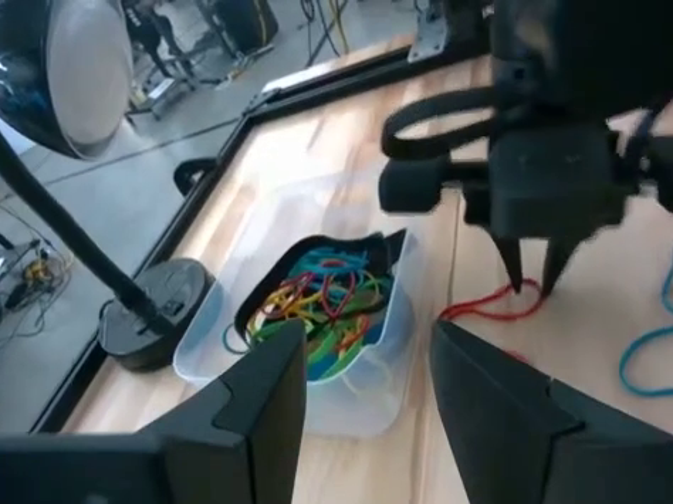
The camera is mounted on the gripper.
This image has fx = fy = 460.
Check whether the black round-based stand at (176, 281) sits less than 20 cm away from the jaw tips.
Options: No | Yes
No
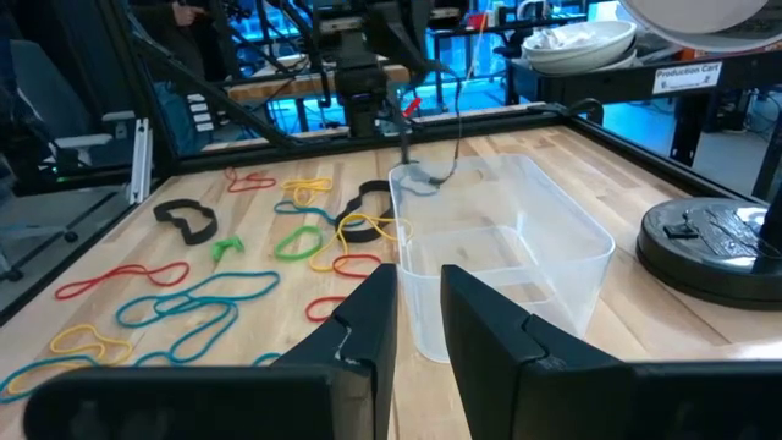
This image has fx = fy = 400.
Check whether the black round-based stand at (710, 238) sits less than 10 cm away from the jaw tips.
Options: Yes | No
No
